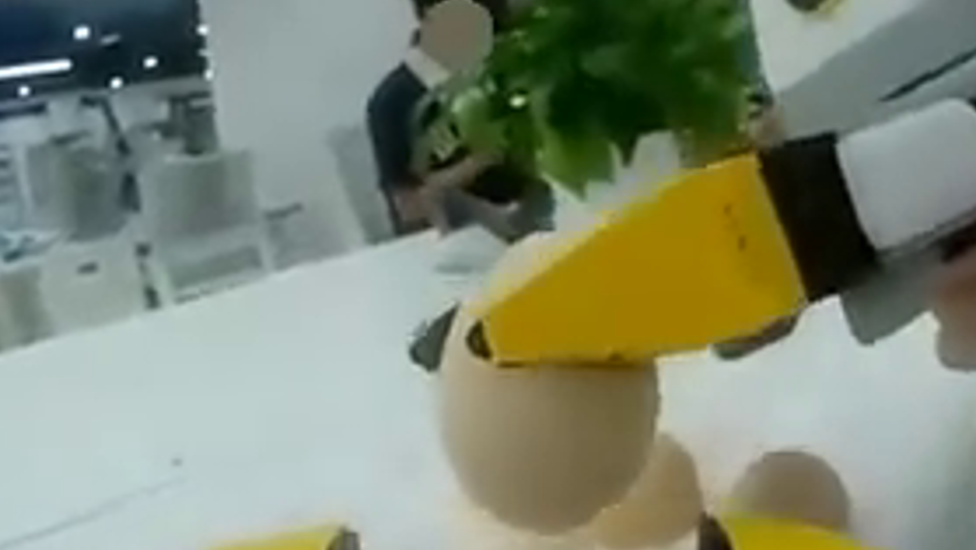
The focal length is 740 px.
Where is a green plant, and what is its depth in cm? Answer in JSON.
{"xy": [627, 47], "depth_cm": 68.1}
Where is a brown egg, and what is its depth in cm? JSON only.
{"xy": [659, 509], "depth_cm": 20.9}
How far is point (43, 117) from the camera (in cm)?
441.0
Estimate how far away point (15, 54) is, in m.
4.267
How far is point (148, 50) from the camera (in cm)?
478.0
